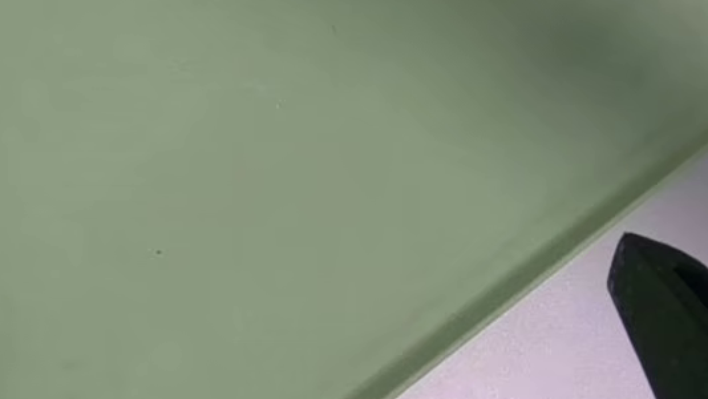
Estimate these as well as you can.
The point at [176, 129] and the point at [597, 359]: how much farther off is the second one (centimeters)?
=> 4.8
Depth reading at the point at [473, 378] (centimeters)?
=> 32.5
For this image, is the point at [539, 222] less than 85 cm away from the camera?
=> yep
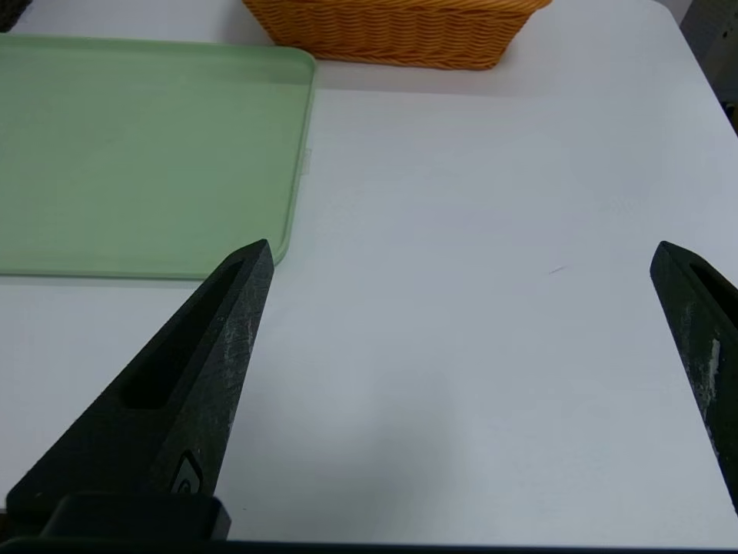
Depth reading at the point at [361, 133] (centimeters)?
=> 44.1
For this image, is the point at [167, 156] less than 70 cm away from the camera?
=> yep
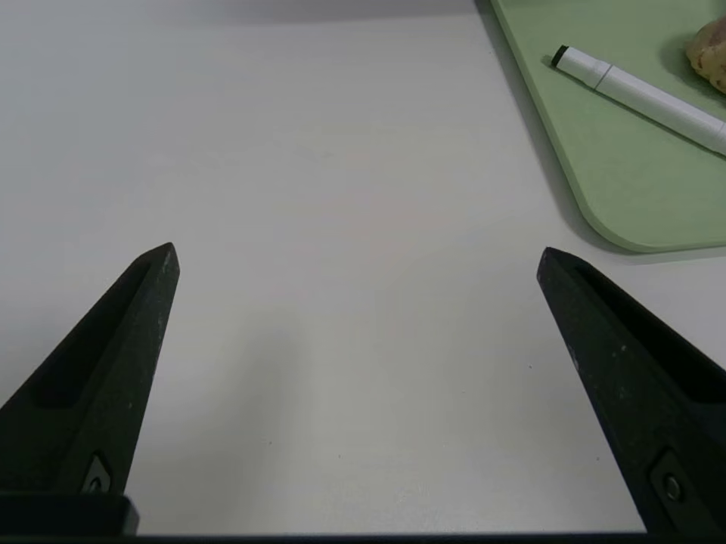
Depth reading at the point at [39, 411] (centimeters)?
=> 6.8
For this image, is the point at [268, 441] less than 10 cm away from the camera?
=> nope
